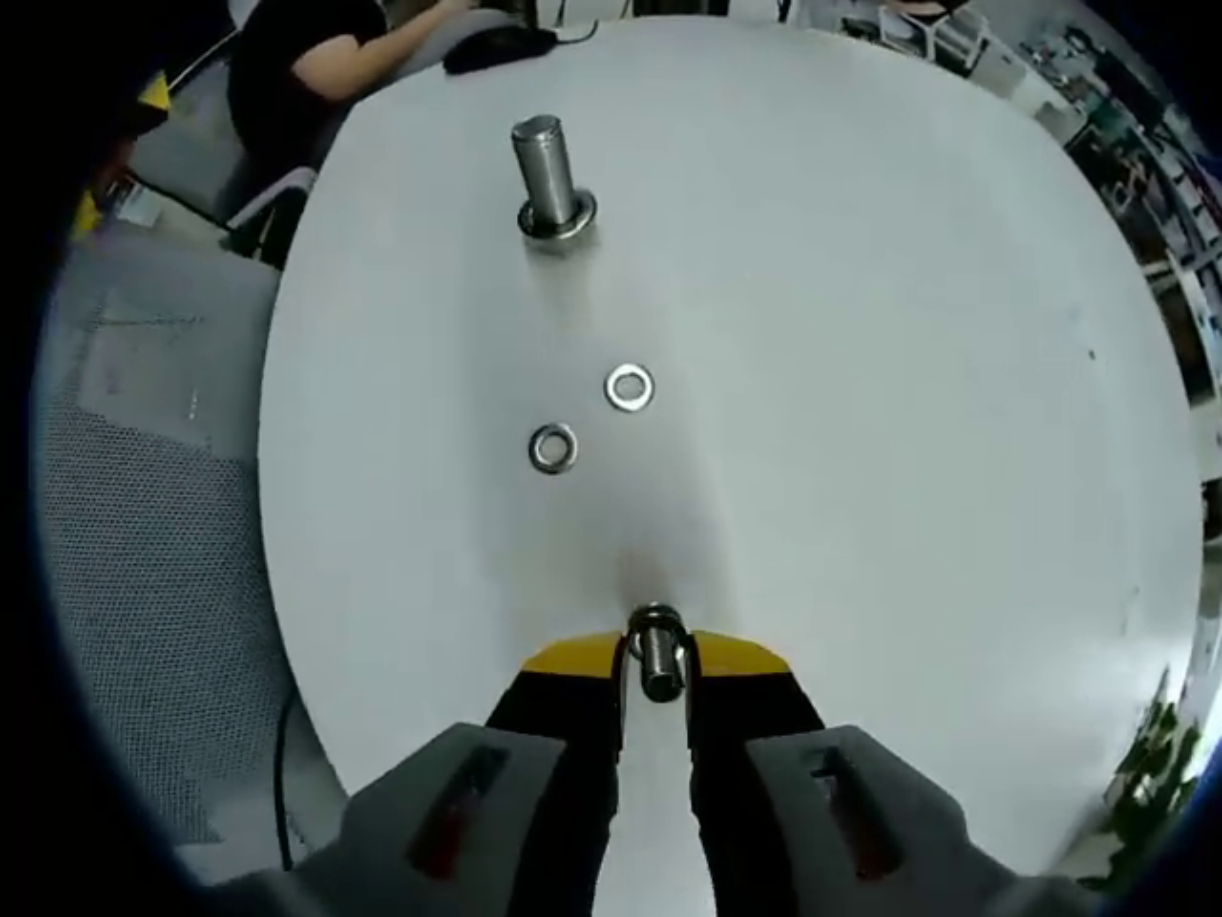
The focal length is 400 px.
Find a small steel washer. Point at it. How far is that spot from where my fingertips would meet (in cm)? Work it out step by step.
Where the fingertips would meet: pixel (673, 620), depth: about 12.8 cm
Small steel washer: pixel (625, 371), depth: about 15.8 cm
Forward = object depth - fingertip depth = 15.8 - 12.8 = 3.0 cm
Right of the fingertips: about -1.7 cm
Down from the fingertips: about -8.9 cm
Total distance = sqrt(forward^2 + right^2 + down^2) = sqrt(3.0^2 + (-1.7)^2 + (-8.9)^2) = 9.5 cm
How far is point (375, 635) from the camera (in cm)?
13.9
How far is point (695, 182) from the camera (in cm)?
17.8
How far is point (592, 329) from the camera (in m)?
0.162
